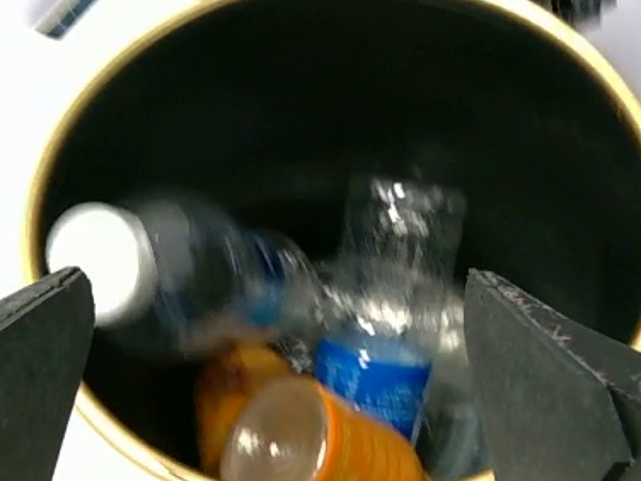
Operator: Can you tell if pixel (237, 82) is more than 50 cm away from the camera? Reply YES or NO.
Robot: NO.
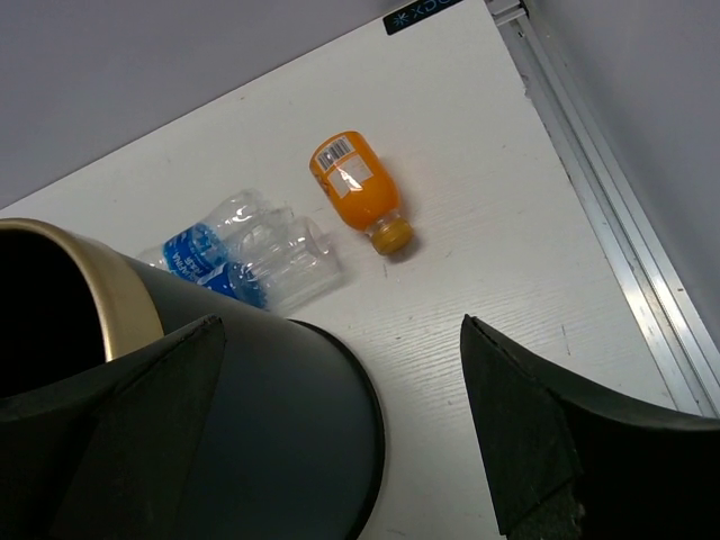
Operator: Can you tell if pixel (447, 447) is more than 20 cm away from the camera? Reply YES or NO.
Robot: YES.
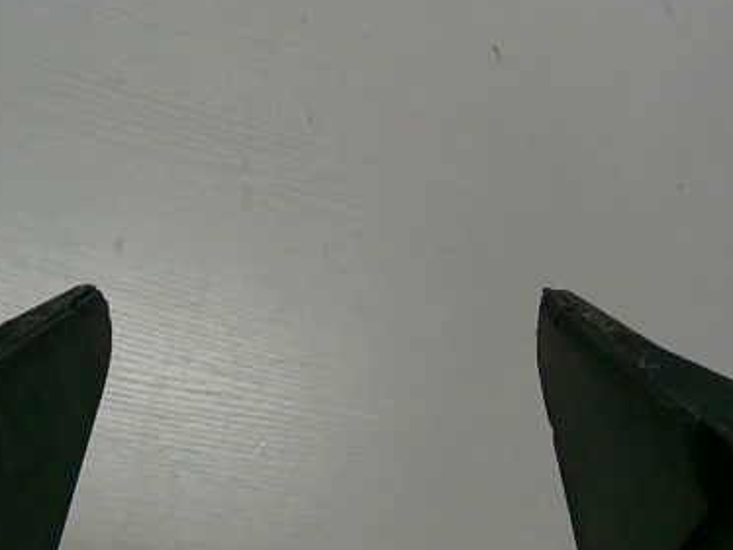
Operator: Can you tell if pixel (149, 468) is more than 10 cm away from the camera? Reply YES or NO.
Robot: YES.
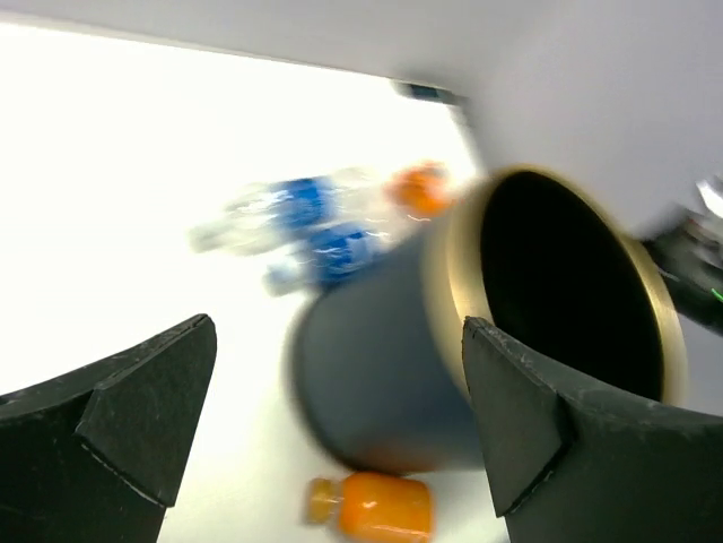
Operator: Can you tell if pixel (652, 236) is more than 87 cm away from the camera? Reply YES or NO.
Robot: NO.
